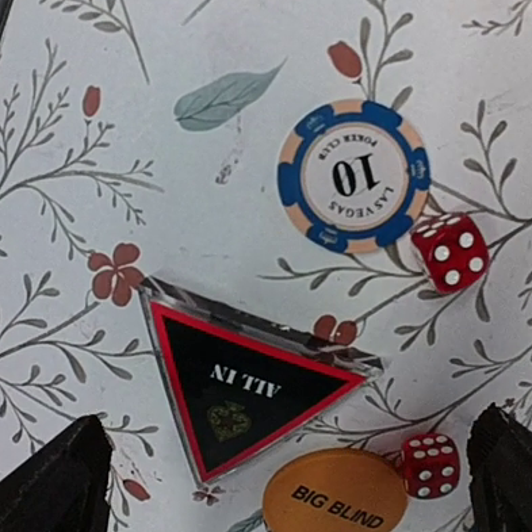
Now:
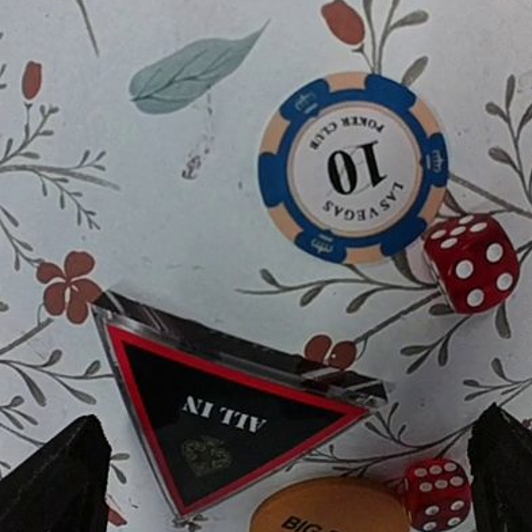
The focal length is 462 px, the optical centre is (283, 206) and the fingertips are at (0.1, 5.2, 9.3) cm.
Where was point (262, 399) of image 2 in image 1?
[277, 367]
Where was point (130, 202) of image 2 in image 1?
[172, 202]
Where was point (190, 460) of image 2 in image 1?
[214, 425]
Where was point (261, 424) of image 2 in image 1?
[277, 390]
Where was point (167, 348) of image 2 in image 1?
[199, 321]
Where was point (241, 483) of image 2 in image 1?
[258, 448]
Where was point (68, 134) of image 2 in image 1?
[122, 146]
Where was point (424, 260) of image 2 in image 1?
[411, 251]
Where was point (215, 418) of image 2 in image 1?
[238, 385]
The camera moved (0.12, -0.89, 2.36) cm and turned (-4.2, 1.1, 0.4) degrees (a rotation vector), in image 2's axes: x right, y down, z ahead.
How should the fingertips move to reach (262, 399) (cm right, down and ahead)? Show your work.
Match in image 1: (277, 367)
Lens distortion: significant, but it mostly cancels in the depth
Without the rotation = (277, 367) rotated by (4.2, -1.1, -0.4) degrees = (269, 330)
Parallax in y = 330 - 399 = -69 px
Pixels from centre = 330 - 206 = 124 px
Depth = (focal length × move down - pixels from centre × move ahead) / parallax = (462 × (-0.89) - 124 × 2.36) / (-69) = (-411.18 - 292.64) / (-69) = -703.82 / (-69) = 10.2 cm
Right of the camera ≈ -0.5 cm
Down from the camera ≈ 4.5 cm
Offset = (right, down, depth) - fingertips = (-0.5, 4.5, 10.2) - (0.1, 5.2, 9.3) = (-0.6, -0.7, 0.9) cm
Would closing now pinch that exact spot? maybe
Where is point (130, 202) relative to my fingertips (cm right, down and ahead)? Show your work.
Match in image 1: (172, 202)
Lens distortion: small
Without the rotation = (172, 202) rotated by (4.2, -1.1, -0.4) degrees = (162, 169)
Parallax in y = 169 - 202 = -33 px
Pixels from centre = 169 - 206 = -37 px
Depth = (focal length × move down - pixels from centre × move ahead) / parallax = (462 × (-0.89) - (-37) × 2.36) / (-33) = (-411.18 - (-87.32)) / (-33) = -323.86 / (-33) = 9.8 cm
Right of the camera = (x - centre x) × depth / focal length = (130 - 283) × 9.8 / 462 = -3.2 cm
Down from the camera = (y - centre y) × depth / focal length = (202 - 206) × 9.8 / 462 = -0.1 cm
Offset = (right, down, depth) - fingertips = (-3.2, -0.1, 9.8) - (0.1, 5.2, 9.3) = (-3.3, -5.3, 0.5) cm
Would closing now pinch that exact spot? no
